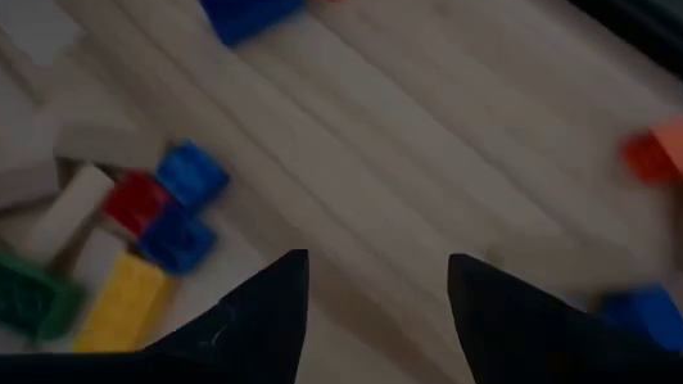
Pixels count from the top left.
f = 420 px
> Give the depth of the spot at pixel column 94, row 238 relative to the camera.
about 25.9 centimetres
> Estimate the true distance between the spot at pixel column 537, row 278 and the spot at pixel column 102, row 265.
about 26.1 centimetres
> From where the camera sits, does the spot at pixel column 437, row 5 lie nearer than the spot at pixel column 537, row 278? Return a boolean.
false
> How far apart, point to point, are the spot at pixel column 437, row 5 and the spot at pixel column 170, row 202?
about 22.7 centimetres
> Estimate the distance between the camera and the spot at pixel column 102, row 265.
about 25.4 centimetres
